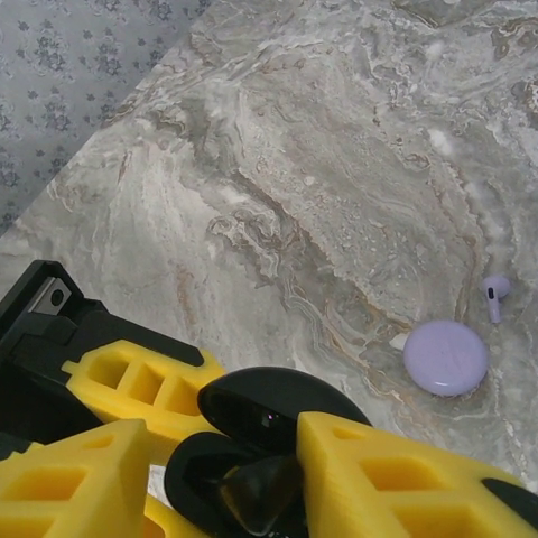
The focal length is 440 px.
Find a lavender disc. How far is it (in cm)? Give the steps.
Location: (447, 356)
Opposite edges: (445, 319), (445, 396)
Span in pixels = 396 - 319 = 77 px
Physical span ≈ 4.9 cm
Depth = focal length * physical span / span in pixels = 440 * 4.9 / 77 = 28.0 cm
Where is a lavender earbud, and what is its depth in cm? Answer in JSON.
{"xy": [495, 296], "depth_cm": 28.6}
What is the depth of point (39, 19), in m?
0.575
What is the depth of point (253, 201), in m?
0.438
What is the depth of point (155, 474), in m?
0.361
